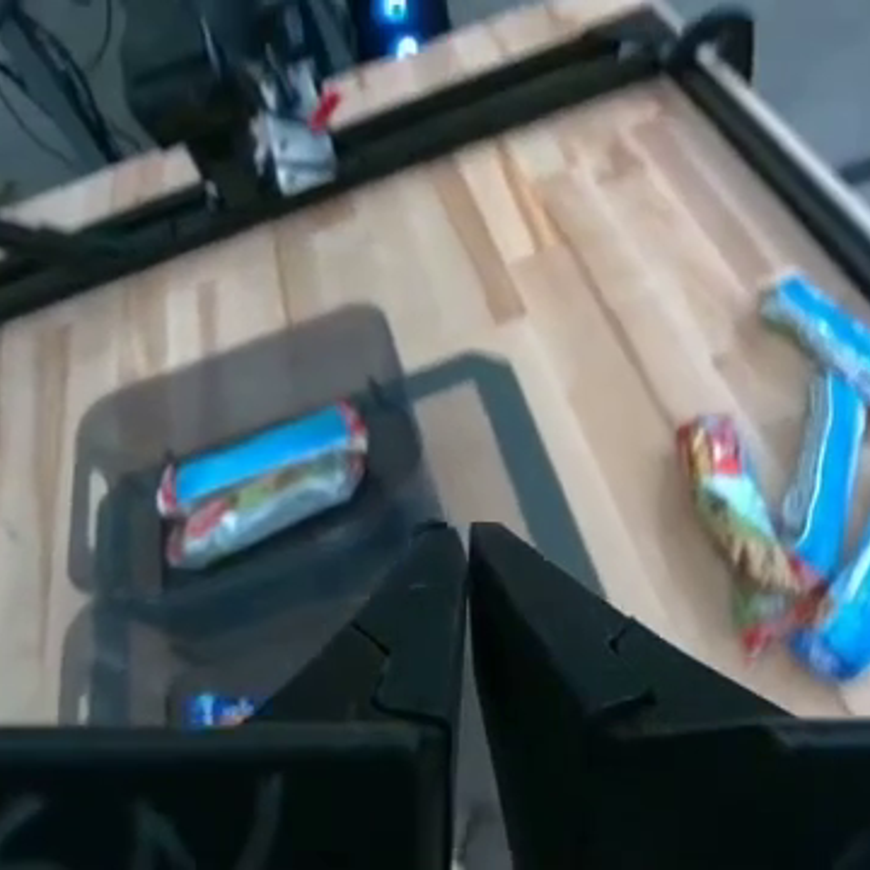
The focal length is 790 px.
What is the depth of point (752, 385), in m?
0.450
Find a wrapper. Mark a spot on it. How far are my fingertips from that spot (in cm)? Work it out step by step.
Where the fingertips would meet: pixel (481, 564), depth ≈ 10.9 cm
Wrapper: pixel (776, 600), depth ≈ 35.7 cm
Forward = object depth - fingertip depth = 35.7 - 10.9 = 24.8 cm
Right of the fingertips ≈ 15.9 cm
Down from the fingertips ≈ 5.9 cm
Distance = √(forward² + right² + down²) = √(24.8² + 15.9² + 5.9²) = 30.0 cm
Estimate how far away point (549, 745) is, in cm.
7.1
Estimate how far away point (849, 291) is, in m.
0.469
